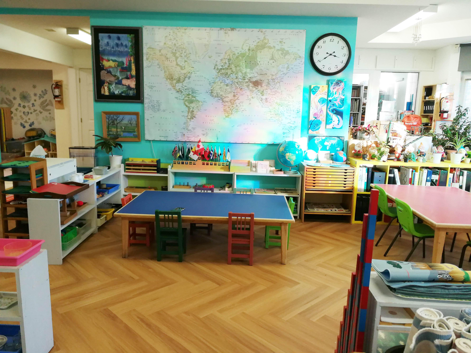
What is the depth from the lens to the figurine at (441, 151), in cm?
463.1
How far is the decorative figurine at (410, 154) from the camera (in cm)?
446.2
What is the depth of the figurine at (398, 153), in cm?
443.4
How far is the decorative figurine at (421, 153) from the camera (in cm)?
454.5
